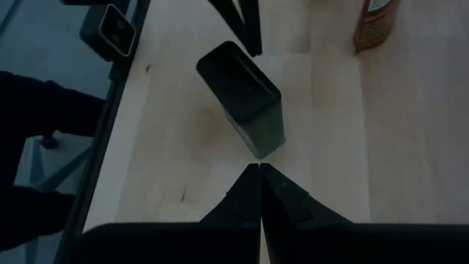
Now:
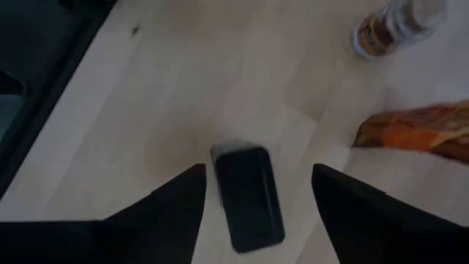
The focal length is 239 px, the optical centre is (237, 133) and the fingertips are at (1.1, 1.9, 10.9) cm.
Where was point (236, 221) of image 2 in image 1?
[229, 97]
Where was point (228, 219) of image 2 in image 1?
[223, 102]
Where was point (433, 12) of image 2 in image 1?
out of view
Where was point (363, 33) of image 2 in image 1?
out of view
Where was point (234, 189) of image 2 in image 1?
[218, 78]
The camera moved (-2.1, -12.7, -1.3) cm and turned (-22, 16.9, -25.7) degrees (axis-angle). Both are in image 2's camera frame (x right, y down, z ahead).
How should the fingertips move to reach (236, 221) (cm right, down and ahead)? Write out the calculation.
In image 1: (229, 97)
Lens distortion: small
With the camera's turn undone = (229, 97) rotated by (22, -16.9, 25.7) degrees = (194, -27)
Disparity in y = -27 - 221 = -248 px
Pixels from centre = -27 - 133 = -160 px
Depth = (focal length * move down - pixels from centre * move ahead) / disparity = (239 * (-12.7) - (-160) * (-1.3)) / (-248) = (-3035.3 - 208) / (-248) = -3243.3 / (-248) = 13.1 cm
Right of the camera = (x - centre x) * depth / focal length = (236 - 237) * 13.1 / 239 = -0.1 cm
Down from the camera = (y - centre y) * depth / focal length = (221 - 133) * 13.1 / 239 = 4.8 cm
From the fingertips = (right, down, depth) - fingertips = (-0.1, 4.8, 13.1) - (1.1, 1.9, 10.9) = (-1.2, 2.9, 2.2) cm
Between the fingers? no
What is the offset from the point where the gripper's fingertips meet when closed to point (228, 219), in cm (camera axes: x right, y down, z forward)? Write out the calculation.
In image 1: (223, 102)
Lens distortion: small
With the camera's turn undone = (223, 102) rotated by (22, -16.9, 25.7) degrees = (185, -26)
Disparity in y = -26 - 219 = -245 px
Pixels from centre = -26 - 133 = -159 px
Depth = (focal length * move down - pixels from centre * move ahead) / disparity = (239 * (-12.7) - (-159) * (-1.3)) / (-245) = (-3035.3 - 206.7) / (-245) = -3242 / (-245) = 13.2 cm
Right of the camera = (x - centre x) * depth / focal length = (228 - 237) * 13.2 / 239 = -0.5 cm
Down from the camera = (y - centre y) * depth / focal length = (219 - 133) * 13.2 / 239 = 4.7 cm
From the fingertips = (right, down, depth) - fingertips = (-0.5, 4.7, 13.2) - (1.1, 1.9, 10.9) = (-1.6, 2.8, 2.3) cm
Between the fingers? no
